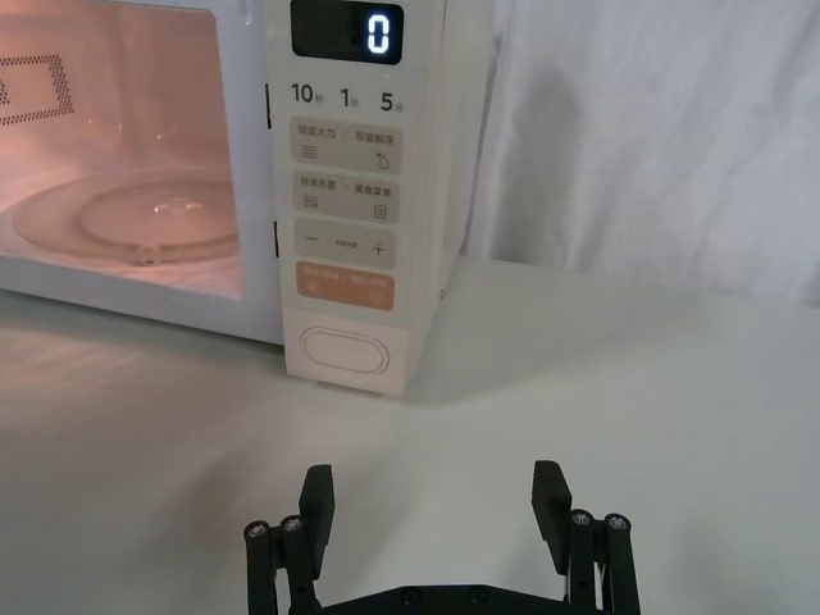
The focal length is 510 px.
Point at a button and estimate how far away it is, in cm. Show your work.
Location: (342, 351)
Edges: (301, 342), (388, 359)
Size in the image = √((388 - 301)² + (359 - 342)²) = 89 px
True size ≈ 5.6 cm
Distance from the camera = focal length · true size / size in the image = 510 · 5.6 / 89 = 32.1 cm
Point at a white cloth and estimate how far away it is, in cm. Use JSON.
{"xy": [654, 137], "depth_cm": 52.9}
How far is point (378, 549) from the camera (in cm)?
24.8
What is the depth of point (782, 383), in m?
0.392
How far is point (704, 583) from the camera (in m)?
0.245
